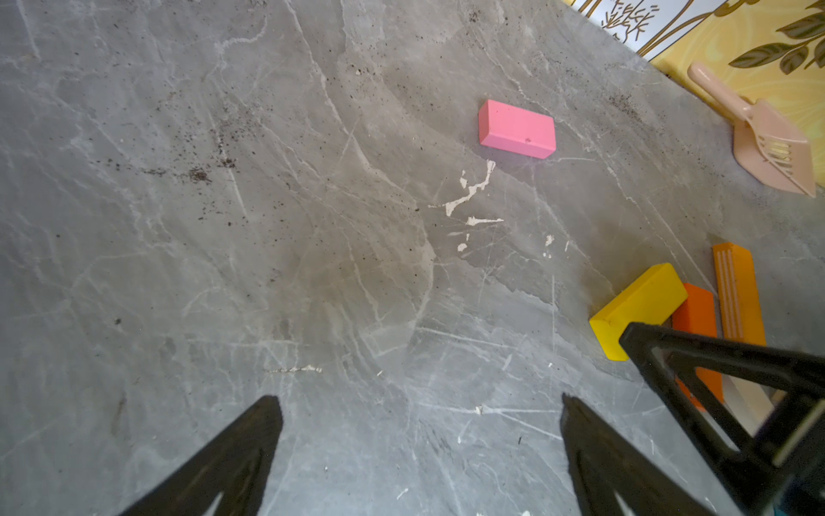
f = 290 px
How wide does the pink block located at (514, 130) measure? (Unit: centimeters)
around 3.2 cm
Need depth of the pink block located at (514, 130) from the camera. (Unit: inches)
around 8.5 in
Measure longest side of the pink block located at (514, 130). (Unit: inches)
around 2.5 in
